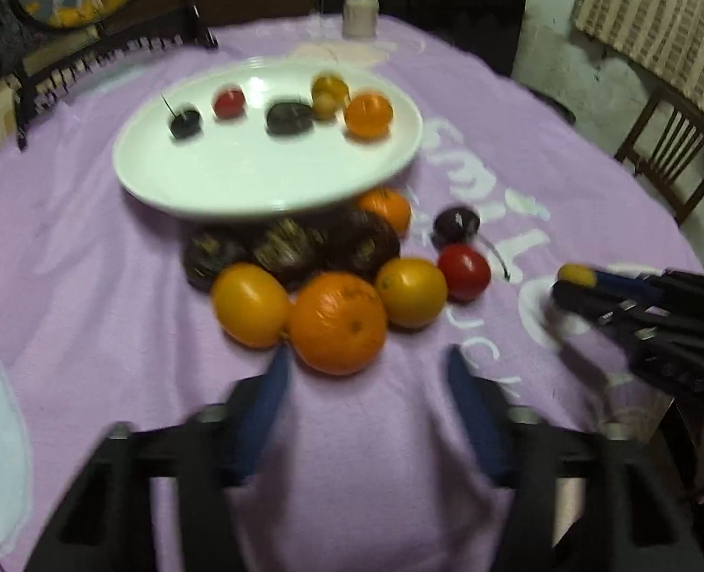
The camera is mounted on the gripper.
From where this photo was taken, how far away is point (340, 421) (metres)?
0.14 m.

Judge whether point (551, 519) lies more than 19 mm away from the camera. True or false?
True.

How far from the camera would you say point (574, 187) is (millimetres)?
That's 262 mm.

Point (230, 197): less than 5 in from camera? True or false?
False.

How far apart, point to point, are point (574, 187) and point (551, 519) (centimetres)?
It's about 32 cm.

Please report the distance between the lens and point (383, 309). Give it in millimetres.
147 mm from the camera.

